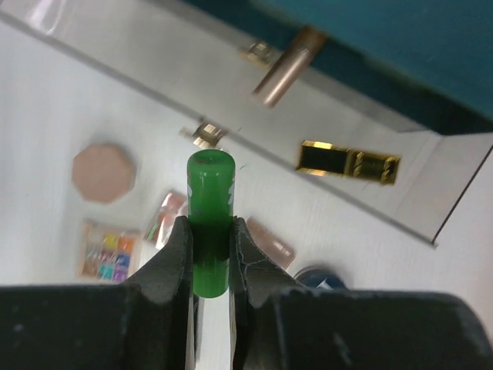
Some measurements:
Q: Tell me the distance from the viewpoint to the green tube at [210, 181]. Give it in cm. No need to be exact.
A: 11 centimetres
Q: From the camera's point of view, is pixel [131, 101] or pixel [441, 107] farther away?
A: pixel [131, 101]
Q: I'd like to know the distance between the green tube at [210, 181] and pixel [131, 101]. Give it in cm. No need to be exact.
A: 29 centimetres
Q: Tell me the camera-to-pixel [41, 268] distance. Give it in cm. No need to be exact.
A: 39 centimetres
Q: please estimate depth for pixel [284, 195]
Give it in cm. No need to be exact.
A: 38 centimetres
